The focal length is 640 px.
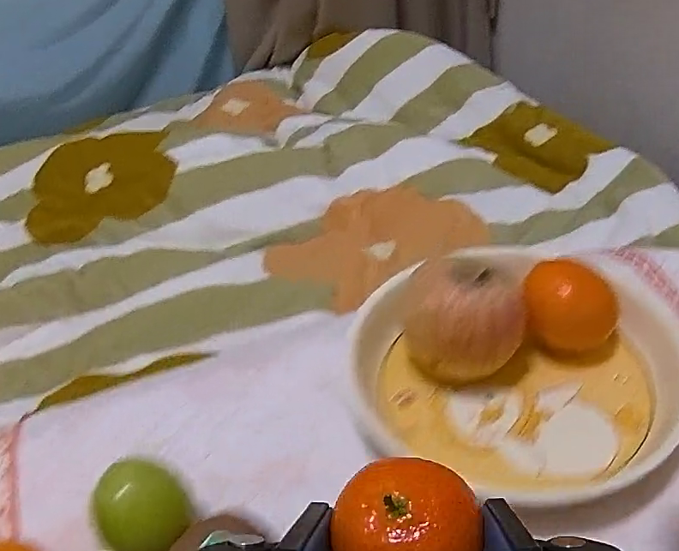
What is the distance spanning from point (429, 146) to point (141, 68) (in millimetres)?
835

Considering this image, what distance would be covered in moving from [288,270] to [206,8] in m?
0.934

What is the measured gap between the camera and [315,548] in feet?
0.398

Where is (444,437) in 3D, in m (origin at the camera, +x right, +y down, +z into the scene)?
(0.056, 0.086, 0.331)

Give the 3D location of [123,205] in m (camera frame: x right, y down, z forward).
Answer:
(-0.311, -0.108, 0.887)

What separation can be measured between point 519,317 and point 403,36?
0.952 meters

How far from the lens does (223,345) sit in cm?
67.8

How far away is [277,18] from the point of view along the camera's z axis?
1240 mm

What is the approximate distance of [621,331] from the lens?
0.375 m

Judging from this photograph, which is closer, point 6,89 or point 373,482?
point 373,482

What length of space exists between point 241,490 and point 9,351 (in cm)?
53.4

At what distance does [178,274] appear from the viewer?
77.9 cm

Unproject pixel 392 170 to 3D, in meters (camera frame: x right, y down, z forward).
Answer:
(0.072, -0.150, 0.895)

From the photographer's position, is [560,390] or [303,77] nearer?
[560,390]

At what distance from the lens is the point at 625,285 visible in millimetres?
376

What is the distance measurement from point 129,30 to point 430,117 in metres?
0.761

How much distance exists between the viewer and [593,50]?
1175mm

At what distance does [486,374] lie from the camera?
343 mm

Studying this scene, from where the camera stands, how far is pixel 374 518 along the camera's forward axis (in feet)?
0.429

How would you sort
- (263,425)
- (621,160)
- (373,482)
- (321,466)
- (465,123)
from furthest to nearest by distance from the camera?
(465,123), (621,160), (263,425), (321,466), (373,482)

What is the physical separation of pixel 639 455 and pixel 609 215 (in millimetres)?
538

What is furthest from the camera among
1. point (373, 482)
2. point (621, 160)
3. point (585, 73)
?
point (585, 73)

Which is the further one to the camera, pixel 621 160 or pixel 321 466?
pixel 621 160
